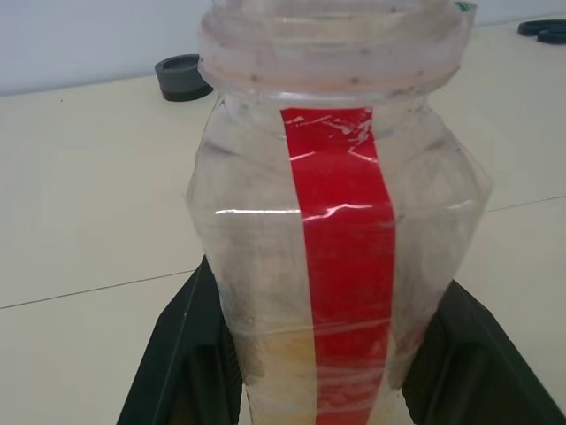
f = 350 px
> How far does point (78, 305) lie from the point of view of this shot?
0.21 metres
> Which of the two, point (184, 292) or point (523, 20), is further from the camera?
point (523, 20)
> Straight-line distance, point (523, 20) to point (78, 305)?
0.74 metres
> How far does the camera sit from point (440, 375)?
0.06 metres
> I'm wondering how far point (184, 292) is from point (352, 405).
0.04 metres
